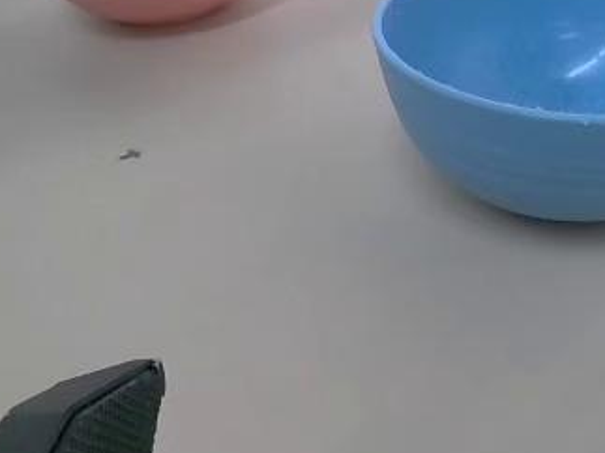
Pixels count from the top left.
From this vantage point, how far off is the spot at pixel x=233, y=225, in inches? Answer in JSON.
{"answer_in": 10.0}
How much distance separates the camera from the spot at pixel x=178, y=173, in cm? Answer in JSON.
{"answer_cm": 28.6}
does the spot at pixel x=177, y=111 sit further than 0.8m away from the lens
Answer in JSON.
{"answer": false}
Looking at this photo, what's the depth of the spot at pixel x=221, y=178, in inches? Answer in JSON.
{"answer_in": 11.0}
